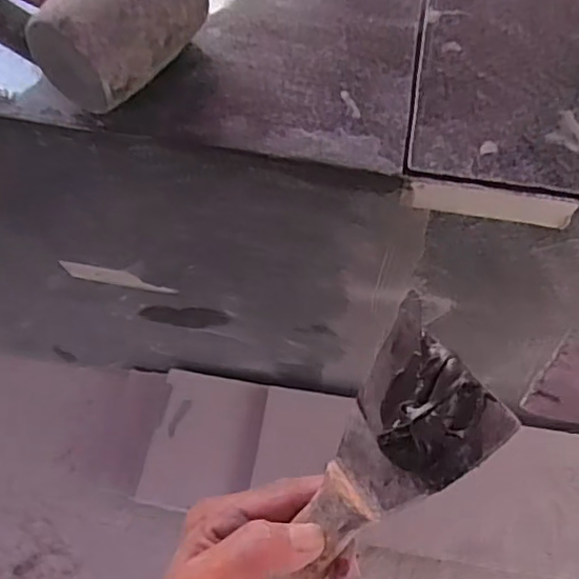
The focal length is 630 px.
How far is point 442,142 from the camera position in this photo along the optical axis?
393mm

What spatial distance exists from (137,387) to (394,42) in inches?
18.26

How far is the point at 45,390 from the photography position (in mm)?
751

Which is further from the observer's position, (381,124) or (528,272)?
(528,272)

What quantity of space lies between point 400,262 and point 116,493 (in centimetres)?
42.8

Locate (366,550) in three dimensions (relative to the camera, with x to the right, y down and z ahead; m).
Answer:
(0.085, 0.285, 0.649)

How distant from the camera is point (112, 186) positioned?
442mm

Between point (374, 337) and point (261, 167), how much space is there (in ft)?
0.713

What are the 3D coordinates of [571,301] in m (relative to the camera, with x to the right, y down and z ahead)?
(0.212, 0.011, 0.464)

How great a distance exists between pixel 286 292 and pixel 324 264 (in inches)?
2.41

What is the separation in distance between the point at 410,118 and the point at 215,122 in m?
0.119

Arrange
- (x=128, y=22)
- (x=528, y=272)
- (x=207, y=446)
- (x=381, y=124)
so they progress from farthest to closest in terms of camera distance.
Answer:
(x=207, y=446), (x=528, y=272), (x=381, y=124), (x=128, y=22)

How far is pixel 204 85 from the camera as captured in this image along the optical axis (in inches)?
16.30

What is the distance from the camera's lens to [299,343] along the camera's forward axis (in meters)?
0.602

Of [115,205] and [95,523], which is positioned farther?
[95,523]

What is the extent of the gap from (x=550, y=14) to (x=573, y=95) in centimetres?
7.5

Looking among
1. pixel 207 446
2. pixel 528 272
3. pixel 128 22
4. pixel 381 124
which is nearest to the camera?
pixel 128 22

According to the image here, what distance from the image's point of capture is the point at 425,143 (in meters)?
0.392

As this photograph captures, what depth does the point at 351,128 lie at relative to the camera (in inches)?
15.70

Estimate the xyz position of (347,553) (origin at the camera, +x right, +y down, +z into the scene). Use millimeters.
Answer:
(28, 125, 280)

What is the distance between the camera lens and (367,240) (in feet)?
1.451

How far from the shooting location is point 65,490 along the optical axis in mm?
695
